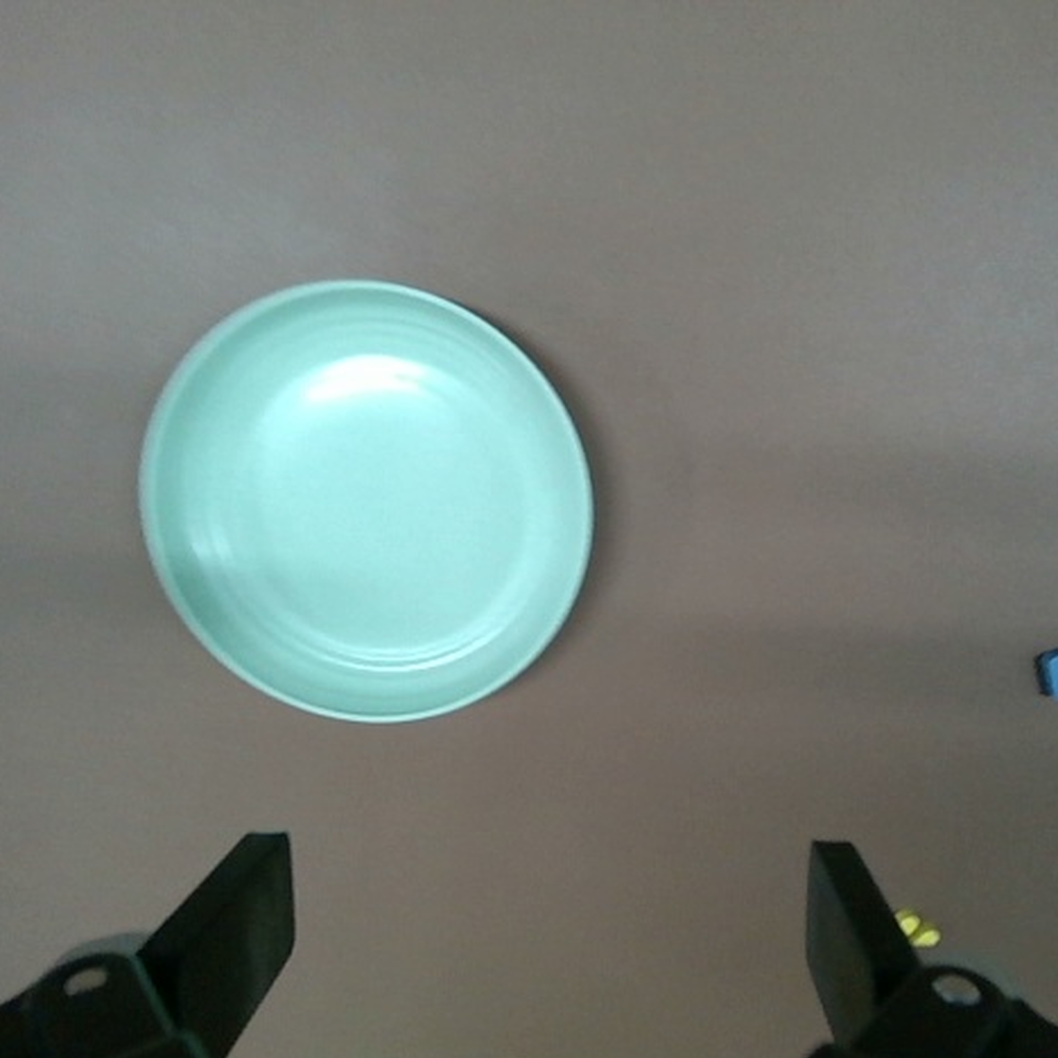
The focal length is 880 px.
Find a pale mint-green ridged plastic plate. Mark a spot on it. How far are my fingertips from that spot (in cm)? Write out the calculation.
Where the fingertips would meet: pixel (551, 883), depth ≈ 16.4 cm
Pale mint-green ridged plastic plate: pixel (369, 503), depth ≈ 41.3 cm
Ahead = object depth - fingertip depth = 41.3 - 16.4 = 24.9 cm
Right of the fingertips ≈ -10.1 cm
Down from the fingertips ≈ -8.5 cm
Straight-line distance = √(ahead² + right² + down²) = √(24.9² + (-10.1)² + (-8.5)²) = 28.2 cm
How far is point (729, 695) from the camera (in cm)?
43.9
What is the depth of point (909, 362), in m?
0.403
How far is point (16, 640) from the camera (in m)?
0.433
